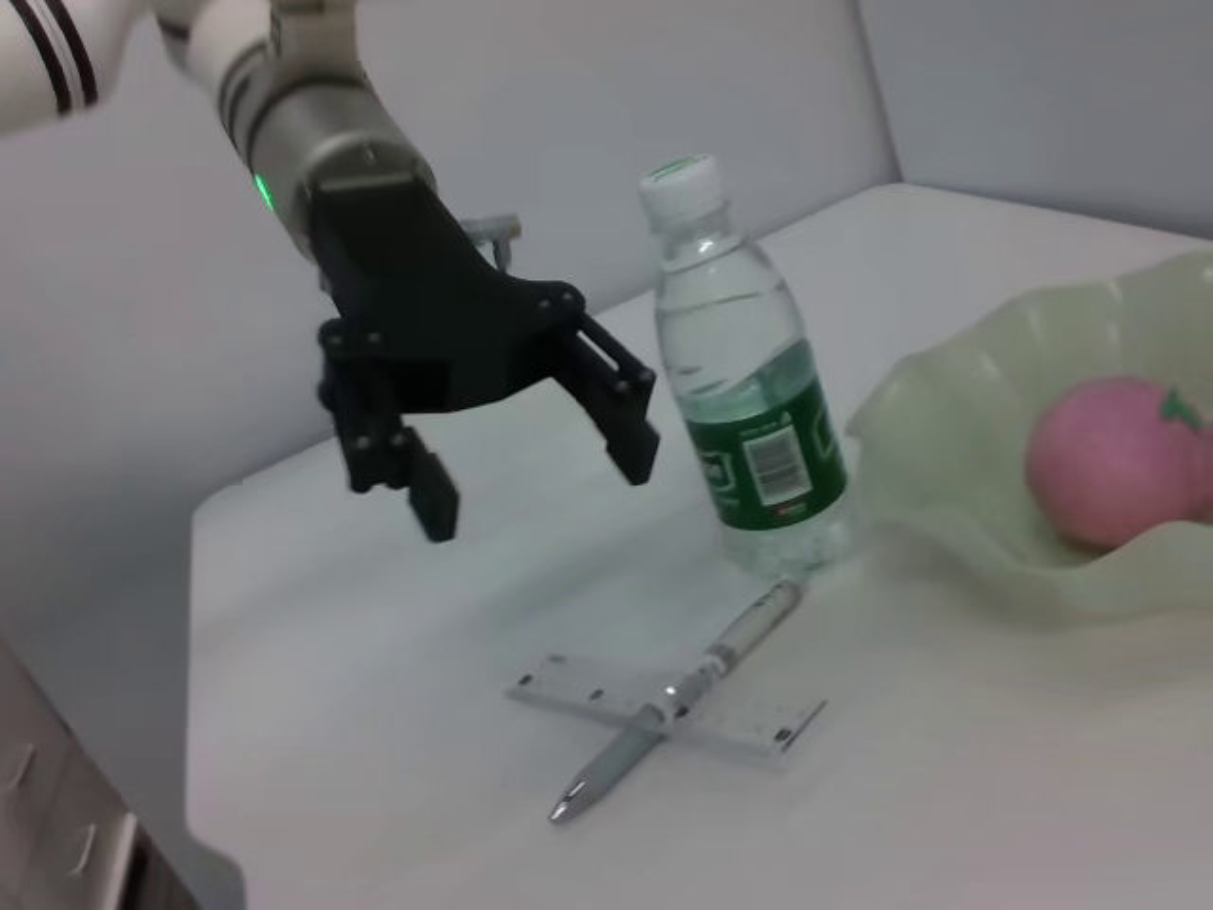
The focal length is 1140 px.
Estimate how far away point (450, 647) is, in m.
0.54
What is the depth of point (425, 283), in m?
0.38
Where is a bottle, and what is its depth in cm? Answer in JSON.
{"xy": [749, 408], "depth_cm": 45.0}
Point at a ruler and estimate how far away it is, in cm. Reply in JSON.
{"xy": [571, 687], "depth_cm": 47.1}
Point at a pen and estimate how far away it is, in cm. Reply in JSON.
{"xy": [760, 622], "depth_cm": 45.8}
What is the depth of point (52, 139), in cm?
73.2
